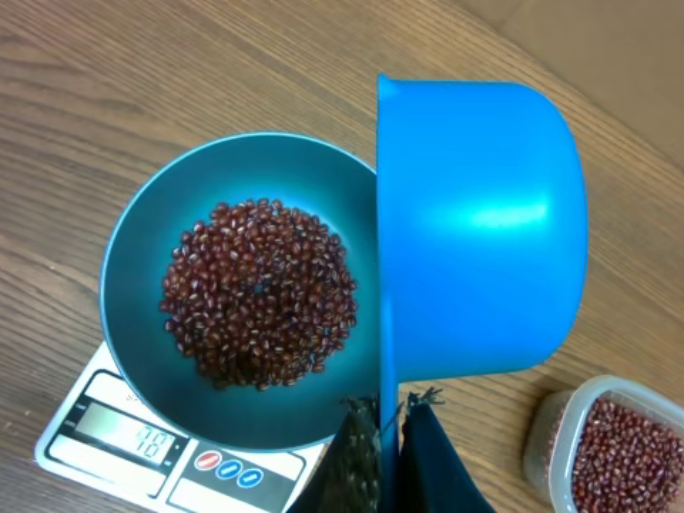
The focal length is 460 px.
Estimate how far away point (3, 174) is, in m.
0.288
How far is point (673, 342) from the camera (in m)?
0.464
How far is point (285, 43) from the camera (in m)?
0.372
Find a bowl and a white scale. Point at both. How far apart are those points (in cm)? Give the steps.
Bowl: at (291, 168), depth ≈ 28.0 cm
White scale: at (109, 443), depth ≈ 27.0 cm
Difference across the image ≈ 19.5 cm
Depth difference = 28.0 − 27.0 = 1.0 cm
Straight-line distance = √(difference across the image² + depth difference²) = √(19.5² + 1.0²) = 19.5 cm
